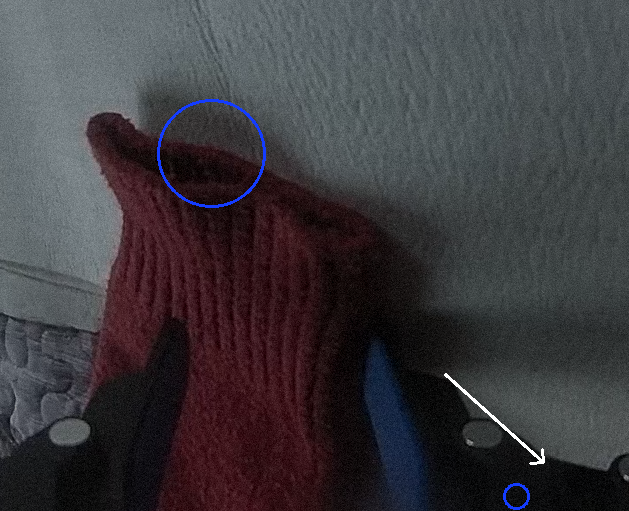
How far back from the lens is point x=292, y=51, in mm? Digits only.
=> 98
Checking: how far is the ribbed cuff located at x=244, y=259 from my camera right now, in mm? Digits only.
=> 109
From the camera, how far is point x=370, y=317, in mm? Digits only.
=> 110
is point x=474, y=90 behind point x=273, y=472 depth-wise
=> nope
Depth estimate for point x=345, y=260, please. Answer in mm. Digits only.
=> 101
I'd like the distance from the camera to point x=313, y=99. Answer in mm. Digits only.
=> 99
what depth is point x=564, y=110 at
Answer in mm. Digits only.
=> 74
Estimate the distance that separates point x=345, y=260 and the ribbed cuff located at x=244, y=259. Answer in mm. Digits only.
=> 22
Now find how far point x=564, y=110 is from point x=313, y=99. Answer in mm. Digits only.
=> 47
